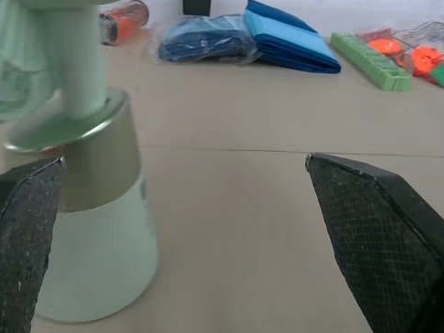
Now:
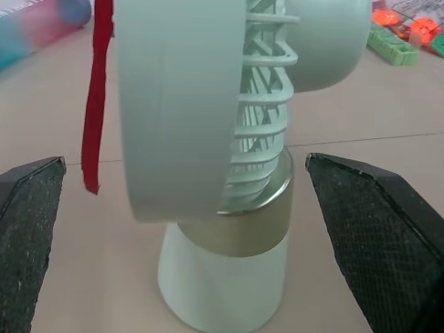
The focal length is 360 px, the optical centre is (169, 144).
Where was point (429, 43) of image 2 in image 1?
[430, 72]
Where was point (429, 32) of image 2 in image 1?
[431, 61]
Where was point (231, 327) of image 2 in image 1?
[53, 306]
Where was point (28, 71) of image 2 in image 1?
hidden
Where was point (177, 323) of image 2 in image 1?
hidden
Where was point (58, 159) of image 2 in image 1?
on the gripper
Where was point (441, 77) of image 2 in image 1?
[435, 105]
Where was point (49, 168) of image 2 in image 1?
on the gripper
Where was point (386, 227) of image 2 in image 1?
on the gripper
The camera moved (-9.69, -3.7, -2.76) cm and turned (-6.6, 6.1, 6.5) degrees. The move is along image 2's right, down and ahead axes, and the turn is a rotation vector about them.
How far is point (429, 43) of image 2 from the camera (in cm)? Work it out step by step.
Match in image 1: (430, 72)
Lens distortion: too large to triangulate
Depth by eye ≈ 49.6 cm
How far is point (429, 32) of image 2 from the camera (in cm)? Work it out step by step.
Match in image 1: (431, 61)
Lens distortion: too large to triangulate
Depth by eye ≈ 50.4 cm
